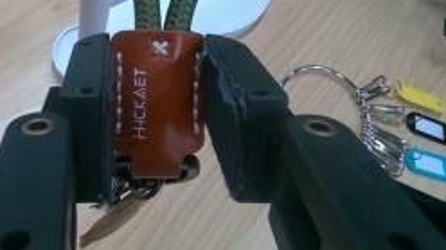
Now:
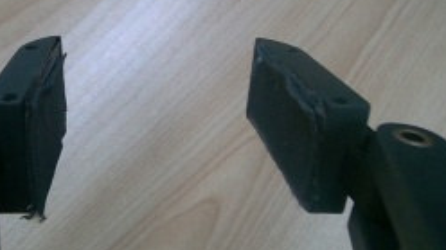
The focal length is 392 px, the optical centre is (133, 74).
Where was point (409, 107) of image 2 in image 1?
out of view
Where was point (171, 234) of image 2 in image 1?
out of view
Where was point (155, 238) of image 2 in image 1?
out of view
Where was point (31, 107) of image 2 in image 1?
on the gripper
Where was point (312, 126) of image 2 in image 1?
on the gripper
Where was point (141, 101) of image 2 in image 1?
out of view
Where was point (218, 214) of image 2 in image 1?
out of view
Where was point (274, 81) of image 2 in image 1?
on the gripper
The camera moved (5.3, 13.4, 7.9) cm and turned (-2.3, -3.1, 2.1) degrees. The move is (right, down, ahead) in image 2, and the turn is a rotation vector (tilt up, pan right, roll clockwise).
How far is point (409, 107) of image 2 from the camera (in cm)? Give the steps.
Same point in image 1: out of view, so can't triangulate
Depth by eye ≈ 19.3 cm
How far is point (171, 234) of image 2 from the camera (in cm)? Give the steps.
Same point in image 1: out of view, so can't triangulate
Depth by eye ≈ 15.7 cm
